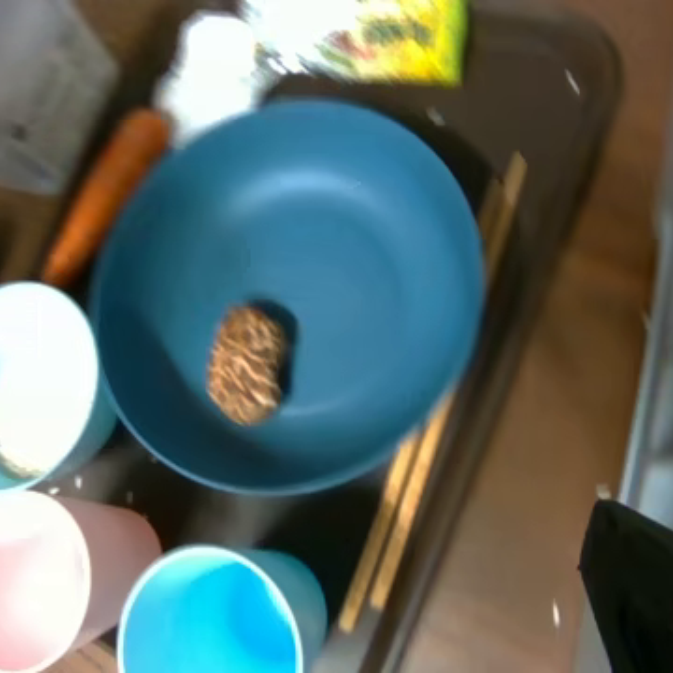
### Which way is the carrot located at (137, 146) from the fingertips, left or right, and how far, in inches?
3.5 in left

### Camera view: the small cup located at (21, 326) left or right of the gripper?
Left

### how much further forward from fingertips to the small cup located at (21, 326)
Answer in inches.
~10.3 in

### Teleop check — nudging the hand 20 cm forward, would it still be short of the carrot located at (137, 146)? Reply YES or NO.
YES

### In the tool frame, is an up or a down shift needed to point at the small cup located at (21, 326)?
Down

